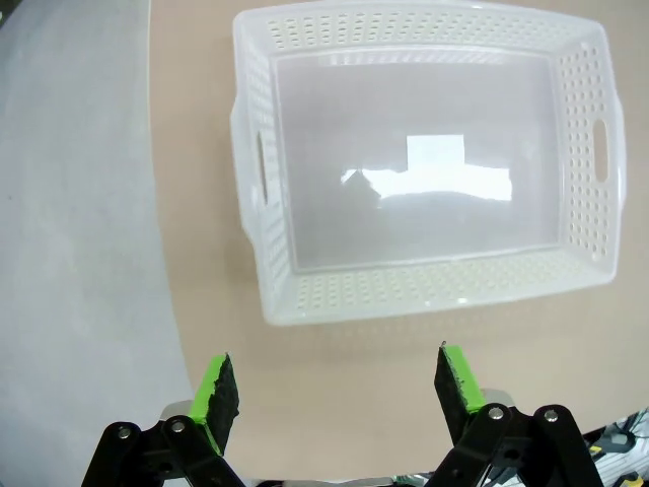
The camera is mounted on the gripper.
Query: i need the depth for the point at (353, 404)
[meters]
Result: 0.353 m.
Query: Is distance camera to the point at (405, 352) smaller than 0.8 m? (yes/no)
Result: Yes.
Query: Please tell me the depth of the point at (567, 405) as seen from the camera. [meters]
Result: 0.355 m.
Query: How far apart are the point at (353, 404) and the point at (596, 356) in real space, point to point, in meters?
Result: 0.296 m.
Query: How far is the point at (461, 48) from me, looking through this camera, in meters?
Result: 0.267 m.
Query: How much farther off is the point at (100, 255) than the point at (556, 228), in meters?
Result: 0.875 m.
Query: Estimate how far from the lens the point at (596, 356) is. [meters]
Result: 0.338 m.
